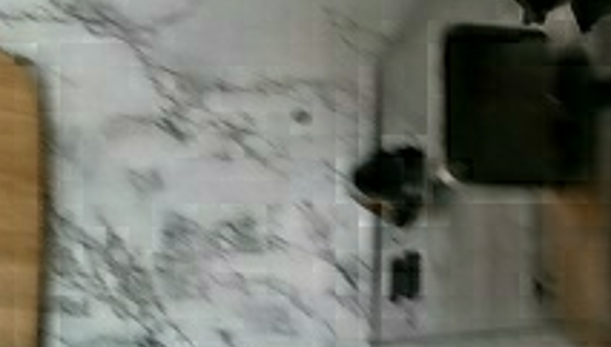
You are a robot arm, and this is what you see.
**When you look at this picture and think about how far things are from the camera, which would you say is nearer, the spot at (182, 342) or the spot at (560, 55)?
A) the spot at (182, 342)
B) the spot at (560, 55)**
B

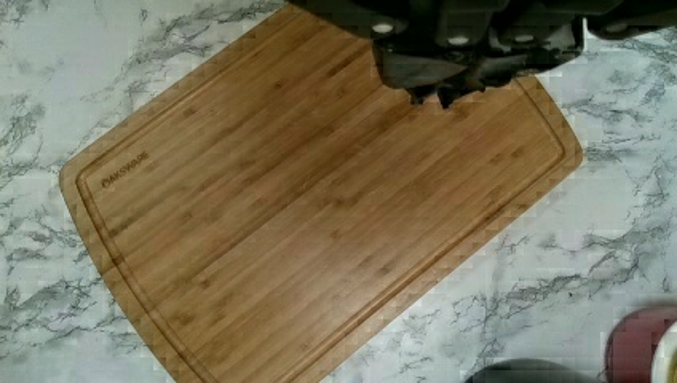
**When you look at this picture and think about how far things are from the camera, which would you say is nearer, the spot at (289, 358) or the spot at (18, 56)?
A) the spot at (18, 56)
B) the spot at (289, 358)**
B

